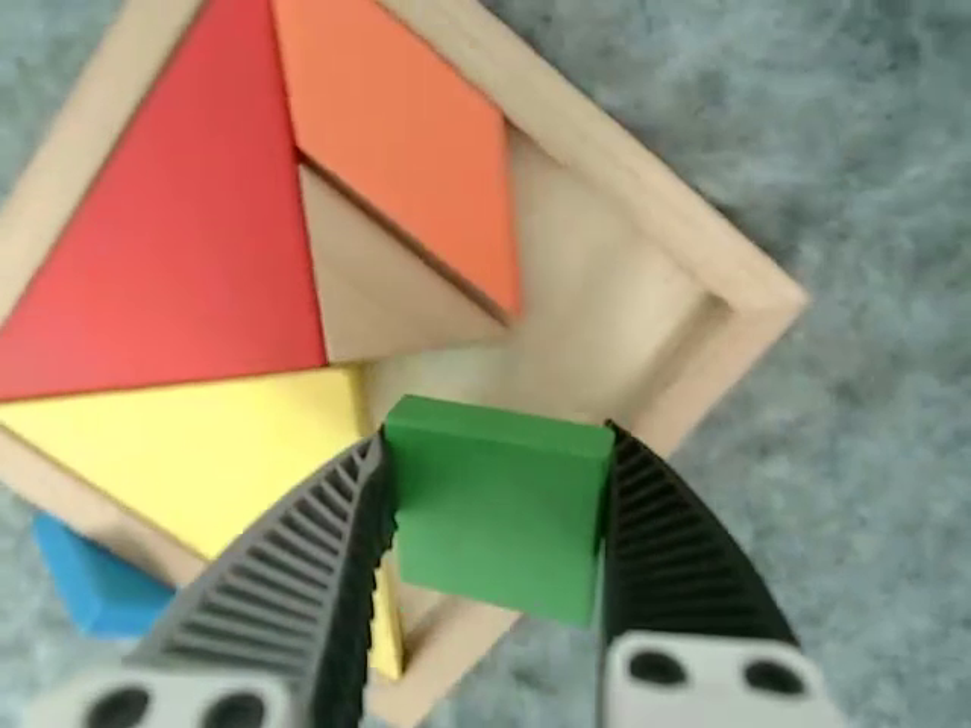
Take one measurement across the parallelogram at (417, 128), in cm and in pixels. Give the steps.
Real span ≈ 2.5 cm
Edges: (356, 202), (460, 77)
Span in pixels = √((460 − 356)² + (202 − 77)²) = 163 px
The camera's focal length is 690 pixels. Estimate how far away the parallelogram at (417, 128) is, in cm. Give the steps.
Distance from the camera = focal length × real span ÷ span in pixels = 690 × 2.5 ÷ 163 = 10.6 cm
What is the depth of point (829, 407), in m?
0.117
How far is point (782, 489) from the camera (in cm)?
12.4
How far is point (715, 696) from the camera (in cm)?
6.8
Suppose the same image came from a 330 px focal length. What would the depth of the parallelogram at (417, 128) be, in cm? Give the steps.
Distance from the camera = focal length × real span ÷ span in pixels = 330 × 2.5 ÷ 163 = 5.1 cm
